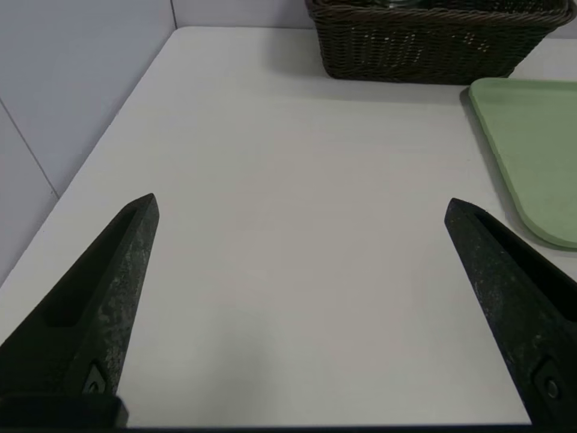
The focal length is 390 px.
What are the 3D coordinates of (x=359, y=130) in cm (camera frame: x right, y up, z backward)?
(7.8, 9.5, -42.9)

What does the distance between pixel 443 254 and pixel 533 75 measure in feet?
1.14

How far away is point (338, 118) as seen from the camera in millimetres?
446

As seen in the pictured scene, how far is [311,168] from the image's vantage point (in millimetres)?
386

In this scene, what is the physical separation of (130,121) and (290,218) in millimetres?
238

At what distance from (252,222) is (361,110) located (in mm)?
213

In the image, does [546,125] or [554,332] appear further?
[546,125]

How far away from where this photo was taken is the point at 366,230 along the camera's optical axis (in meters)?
0.33

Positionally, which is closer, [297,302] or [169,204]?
[297,302]

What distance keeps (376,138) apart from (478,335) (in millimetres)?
229

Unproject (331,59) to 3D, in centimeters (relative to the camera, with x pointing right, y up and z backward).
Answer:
(5.3, 19.5, -48.5)

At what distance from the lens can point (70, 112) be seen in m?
0.38

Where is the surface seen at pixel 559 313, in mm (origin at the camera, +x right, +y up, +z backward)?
(54, -19, -79)

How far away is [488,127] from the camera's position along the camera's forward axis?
16.30 inches

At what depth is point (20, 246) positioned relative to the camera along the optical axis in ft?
1.05

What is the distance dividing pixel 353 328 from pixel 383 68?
348mm

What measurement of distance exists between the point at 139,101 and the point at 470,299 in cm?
42.0

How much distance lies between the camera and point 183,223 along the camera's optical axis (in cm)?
33.4

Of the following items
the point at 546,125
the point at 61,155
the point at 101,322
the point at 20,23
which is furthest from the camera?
the point at 546,125

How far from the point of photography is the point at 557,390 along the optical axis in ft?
0.25

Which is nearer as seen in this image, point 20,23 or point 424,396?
point 424,396

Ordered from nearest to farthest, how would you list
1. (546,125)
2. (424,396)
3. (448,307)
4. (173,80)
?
(424,396) → (448,307) → (546,125) → (173,80)

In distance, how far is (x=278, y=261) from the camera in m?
0.31
